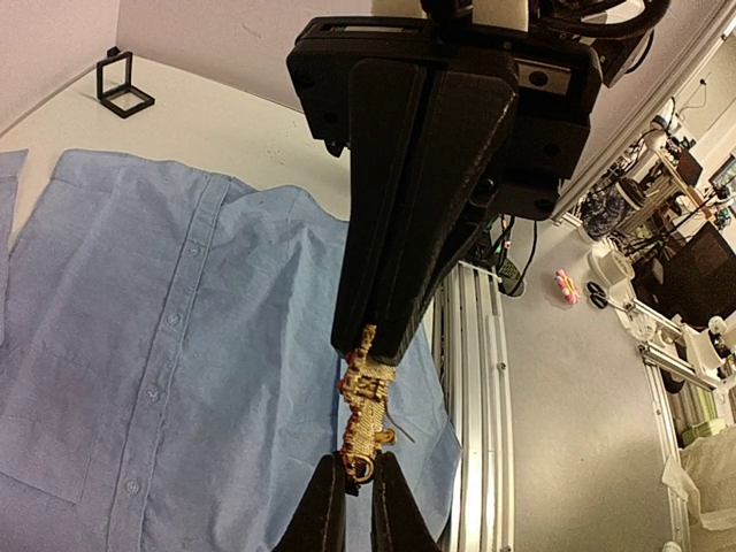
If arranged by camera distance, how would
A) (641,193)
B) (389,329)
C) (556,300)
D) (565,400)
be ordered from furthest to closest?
(641,193)
(556,300)
(565,400)
(389,329)

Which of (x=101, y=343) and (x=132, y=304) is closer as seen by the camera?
(x=101, y=343)

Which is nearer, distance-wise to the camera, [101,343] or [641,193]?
[101,343]

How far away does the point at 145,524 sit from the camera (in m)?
0.242

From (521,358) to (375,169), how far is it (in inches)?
20.09

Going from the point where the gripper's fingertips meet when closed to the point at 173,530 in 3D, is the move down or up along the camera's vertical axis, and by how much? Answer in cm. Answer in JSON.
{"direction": "down", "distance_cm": 16.2}

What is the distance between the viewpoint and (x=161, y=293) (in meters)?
0.380

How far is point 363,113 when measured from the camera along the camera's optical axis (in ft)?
0.313

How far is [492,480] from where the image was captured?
0.386 meters

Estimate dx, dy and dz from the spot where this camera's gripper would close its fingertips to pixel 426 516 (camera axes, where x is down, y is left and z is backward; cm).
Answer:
(19.7, -7.0, -24.4)

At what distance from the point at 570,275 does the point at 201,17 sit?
88.9cm

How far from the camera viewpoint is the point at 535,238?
716mm

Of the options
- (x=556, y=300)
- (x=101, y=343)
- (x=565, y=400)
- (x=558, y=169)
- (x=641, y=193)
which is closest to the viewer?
(x=558, y=169)

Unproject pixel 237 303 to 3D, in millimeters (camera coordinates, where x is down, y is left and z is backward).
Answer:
(37, 129, -409)

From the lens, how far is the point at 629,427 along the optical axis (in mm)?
523

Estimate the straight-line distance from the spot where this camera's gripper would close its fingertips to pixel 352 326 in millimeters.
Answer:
40

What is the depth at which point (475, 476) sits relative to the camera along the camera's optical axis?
383 millimetres

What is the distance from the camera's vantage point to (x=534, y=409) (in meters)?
0.471

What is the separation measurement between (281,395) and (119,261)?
0.760 feet

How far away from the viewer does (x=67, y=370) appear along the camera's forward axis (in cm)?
29.0

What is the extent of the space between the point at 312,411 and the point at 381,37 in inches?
13.56

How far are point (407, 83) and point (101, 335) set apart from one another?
36.9cm

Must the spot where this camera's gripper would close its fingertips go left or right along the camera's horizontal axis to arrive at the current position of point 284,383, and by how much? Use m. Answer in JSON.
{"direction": "left", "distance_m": 0.069}

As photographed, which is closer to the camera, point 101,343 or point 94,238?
point 101,343

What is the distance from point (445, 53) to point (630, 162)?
3050 mm

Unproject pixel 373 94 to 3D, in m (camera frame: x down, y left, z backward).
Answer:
(-0.046, -0.004, -0.096)

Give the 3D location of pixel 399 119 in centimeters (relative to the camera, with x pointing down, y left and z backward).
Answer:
(-3.8, -1.1, -9.3)
